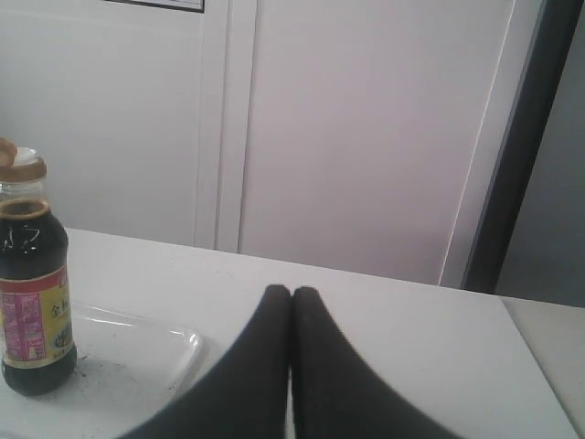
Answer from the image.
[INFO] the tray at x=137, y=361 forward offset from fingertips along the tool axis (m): 0.303
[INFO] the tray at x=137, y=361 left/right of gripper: left
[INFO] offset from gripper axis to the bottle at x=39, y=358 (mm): 230 left; 212 down
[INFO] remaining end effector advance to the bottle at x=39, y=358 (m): 0.245
